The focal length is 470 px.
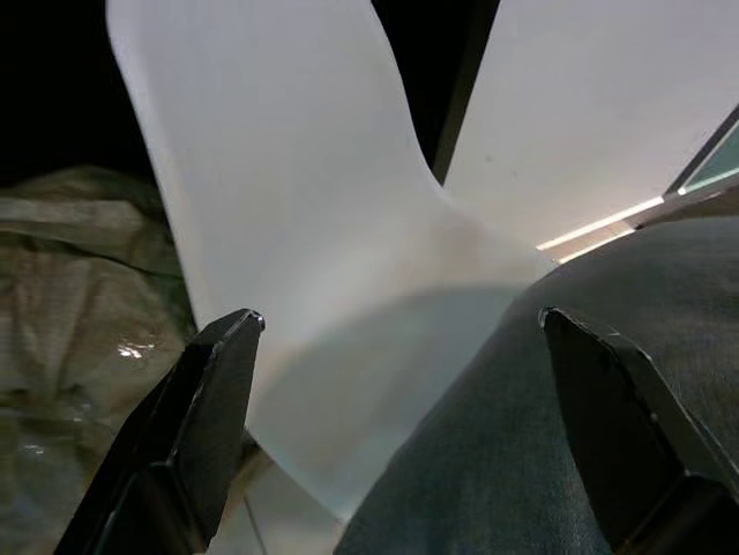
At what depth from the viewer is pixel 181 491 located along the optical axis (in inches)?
2.76

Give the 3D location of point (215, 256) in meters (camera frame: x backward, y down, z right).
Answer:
(-0.381, -0.016, -0.123)

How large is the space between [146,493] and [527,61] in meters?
0.66

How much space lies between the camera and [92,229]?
0.37 m

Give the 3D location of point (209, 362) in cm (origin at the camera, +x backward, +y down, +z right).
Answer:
(-8.2, 1.5, -2.7)

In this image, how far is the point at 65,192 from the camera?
1.312ft

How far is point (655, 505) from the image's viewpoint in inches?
2.74

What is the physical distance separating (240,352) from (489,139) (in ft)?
2.19

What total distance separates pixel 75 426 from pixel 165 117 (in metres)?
0.32

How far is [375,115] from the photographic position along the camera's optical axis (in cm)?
51.2

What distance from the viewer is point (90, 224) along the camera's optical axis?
36.6 cm

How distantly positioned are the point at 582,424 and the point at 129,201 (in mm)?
385

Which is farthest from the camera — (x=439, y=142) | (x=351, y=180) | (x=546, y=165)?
(x=546, y=165)

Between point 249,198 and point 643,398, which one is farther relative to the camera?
point 249,198

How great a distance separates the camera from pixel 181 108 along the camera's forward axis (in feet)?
1.10

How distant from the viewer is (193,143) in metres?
0.35

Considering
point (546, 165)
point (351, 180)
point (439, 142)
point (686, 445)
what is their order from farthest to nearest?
point (546, 165) > point (439, 142) > point (351, 180) > point (686, 445)

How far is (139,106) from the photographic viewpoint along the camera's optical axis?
30.7cm

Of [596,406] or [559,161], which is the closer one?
[596,406]

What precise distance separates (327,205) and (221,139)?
0.514 ft

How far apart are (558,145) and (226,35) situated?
0.60m

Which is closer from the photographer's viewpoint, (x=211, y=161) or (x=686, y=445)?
(x=686, y=445)

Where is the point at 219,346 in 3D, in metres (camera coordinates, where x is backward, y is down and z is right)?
(-0.085, 0.013, -0.027)
